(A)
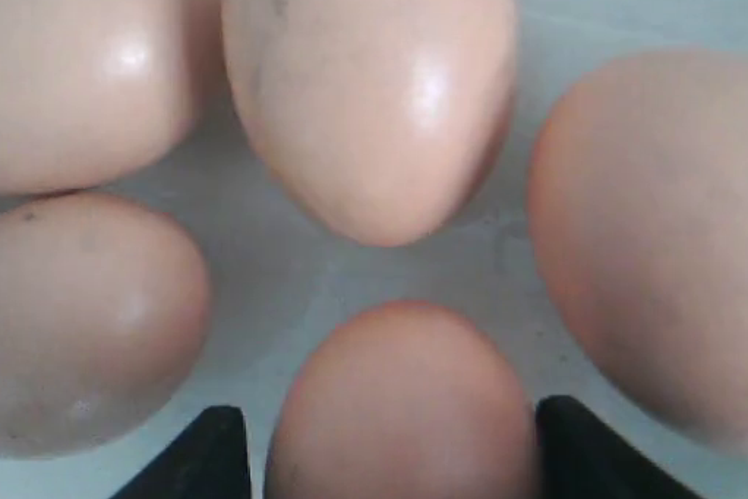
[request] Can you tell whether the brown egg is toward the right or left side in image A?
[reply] left
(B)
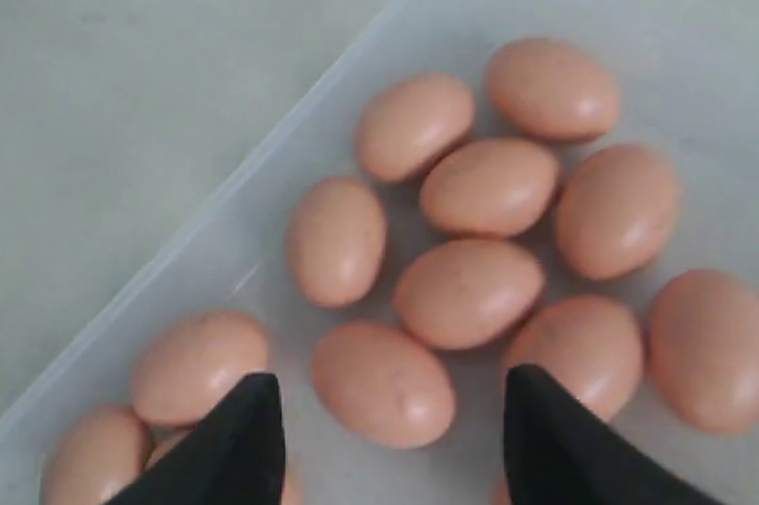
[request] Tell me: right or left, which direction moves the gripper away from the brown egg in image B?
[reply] left
